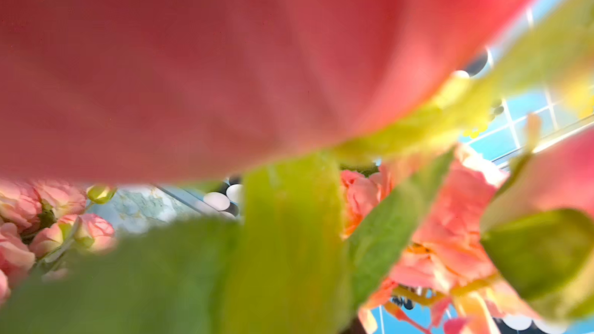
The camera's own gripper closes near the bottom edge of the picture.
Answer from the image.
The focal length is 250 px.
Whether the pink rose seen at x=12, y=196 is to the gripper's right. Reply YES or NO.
NO
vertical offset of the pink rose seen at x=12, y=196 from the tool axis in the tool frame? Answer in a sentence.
The up/down offset of the pink rose seen at x=12, y=196 from the tool axis, in the gripper frame, is 57 millimetres down.
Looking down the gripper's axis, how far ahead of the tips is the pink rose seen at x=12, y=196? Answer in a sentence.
The axial distance from the jaws to the pink rose seen at x=12, y=196 is 163 millimetres.
